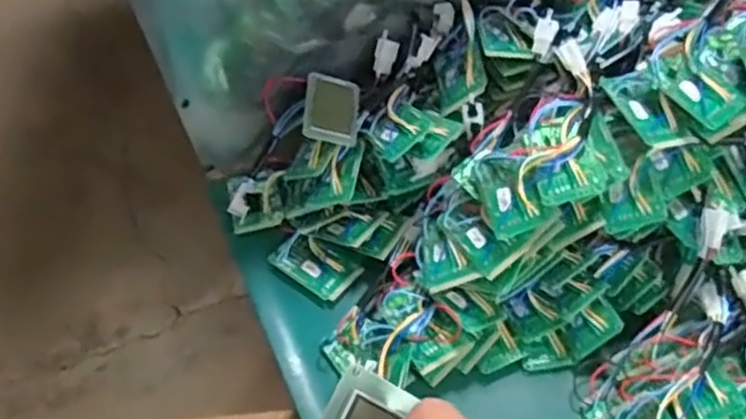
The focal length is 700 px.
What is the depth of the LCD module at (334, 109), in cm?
64.9
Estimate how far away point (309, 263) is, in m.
0.652
